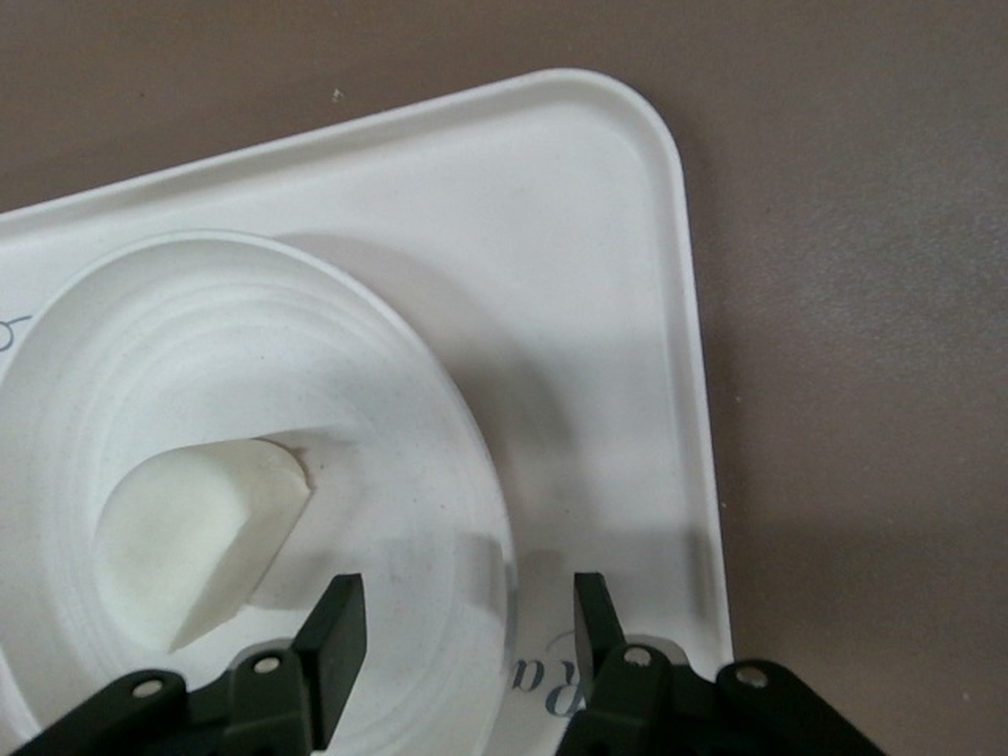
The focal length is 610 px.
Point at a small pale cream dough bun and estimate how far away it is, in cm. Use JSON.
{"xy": [194, 526], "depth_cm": 16.9}
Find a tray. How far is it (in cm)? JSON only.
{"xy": [509, 211], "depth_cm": 17.5}
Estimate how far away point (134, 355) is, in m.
0.218
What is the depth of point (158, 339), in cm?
21.4
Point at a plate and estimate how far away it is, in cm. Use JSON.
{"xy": [197, 337], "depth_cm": 21.0}
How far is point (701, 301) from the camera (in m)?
0.165
